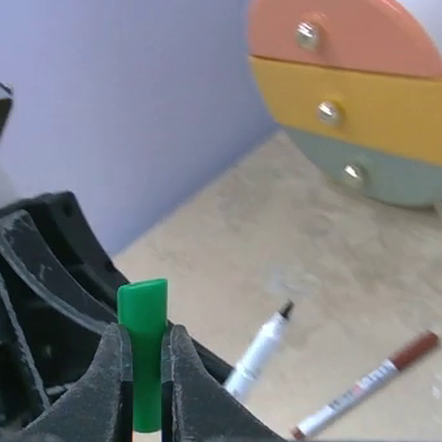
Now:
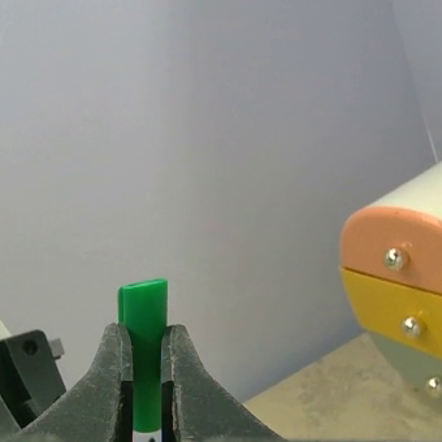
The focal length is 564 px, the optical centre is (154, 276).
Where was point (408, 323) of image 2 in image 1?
[325, 109]
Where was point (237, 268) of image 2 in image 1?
[137, 74]
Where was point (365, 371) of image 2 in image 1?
[282, 169]
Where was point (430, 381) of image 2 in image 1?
[348, 169]
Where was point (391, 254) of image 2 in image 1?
[304, 29]
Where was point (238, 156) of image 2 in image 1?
out of view
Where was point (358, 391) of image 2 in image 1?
[276, 192]
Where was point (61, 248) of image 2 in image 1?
out of view
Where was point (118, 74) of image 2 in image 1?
out of view
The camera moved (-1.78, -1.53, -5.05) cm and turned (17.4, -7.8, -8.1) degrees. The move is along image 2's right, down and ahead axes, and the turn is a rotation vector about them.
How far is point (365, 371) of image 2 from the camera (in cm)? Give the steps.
In image 1: (282, 169)
Lens distortion: small
Corrected for the turn = (282, 169) rotated by (-17.4, 7.8, 8.1) degrees = (367, 366)
Shift in y = 366 − 371 = -5 px, too small to triangulate
Depth by eye ≈ 73.0 cm
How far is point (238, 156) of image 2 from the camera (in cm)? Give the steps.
In image 1: out of view, so can't triangulate
Depth by eye ≈ 74.6 cm
